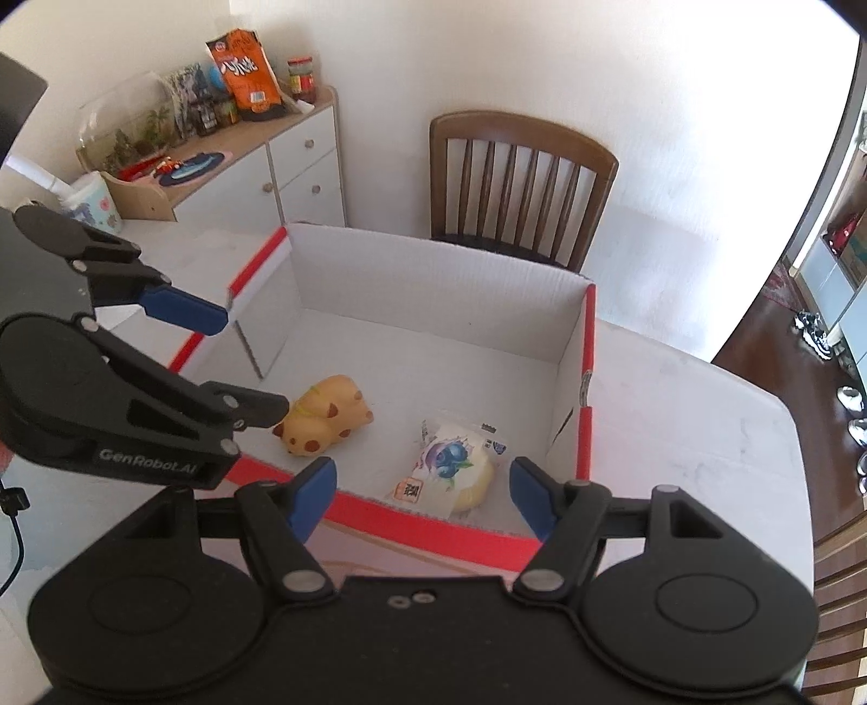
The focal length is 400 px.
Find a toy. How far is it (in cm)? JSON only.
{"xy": [324, 415], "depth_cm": 29.5}
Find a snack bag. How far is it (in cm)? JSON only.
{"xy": [247, 72], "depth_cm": 67.9}
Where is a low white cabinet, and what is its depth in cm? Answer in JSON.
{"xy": [303, 162], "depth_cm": 87.8}
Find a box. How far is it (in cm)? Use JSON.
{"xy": [433, 287], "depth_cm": 35.2}
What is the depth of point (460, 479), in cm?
26.3
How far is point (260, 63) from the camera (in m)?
0.650
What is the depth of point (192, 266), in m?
0.479
